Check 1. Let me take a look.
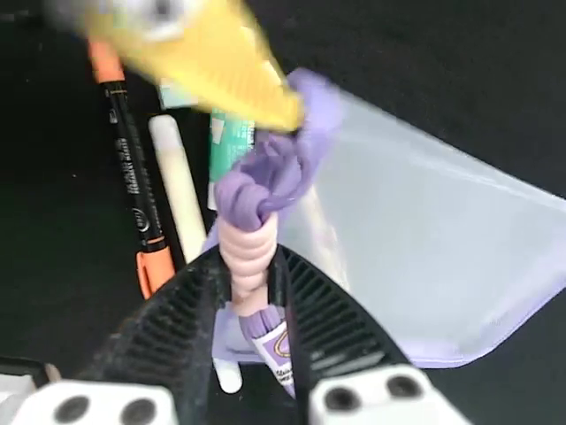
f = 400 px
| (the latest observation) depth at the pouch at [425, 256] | 25.7 cm. |
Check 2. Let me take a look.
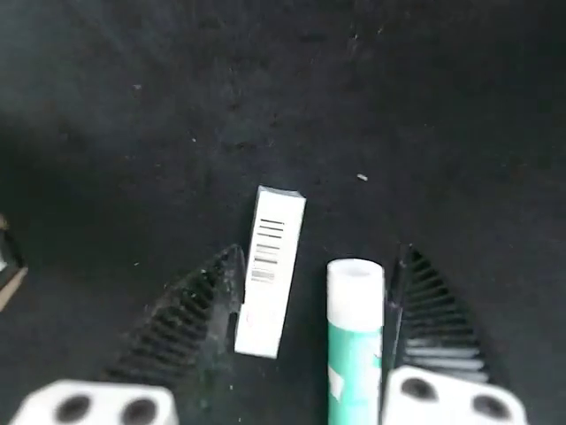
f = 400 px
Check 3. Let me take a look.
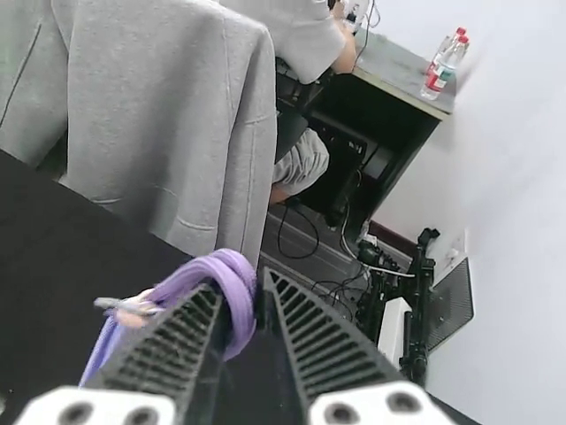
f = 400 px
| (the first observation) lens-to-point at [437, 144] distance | 23.7 cm. |
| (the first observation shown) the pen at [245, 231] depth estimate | 11.7 cm. |
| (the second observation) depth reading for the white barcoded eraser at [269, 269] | 13.5 cm. |
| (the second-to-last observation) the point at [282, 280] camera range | 13.6 cm. |
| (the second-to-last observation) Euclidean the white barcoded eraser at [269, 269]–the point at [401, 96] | 7.6 cm. |
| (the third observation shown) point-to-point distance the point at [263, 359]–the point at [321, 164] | 91.4 cm. |
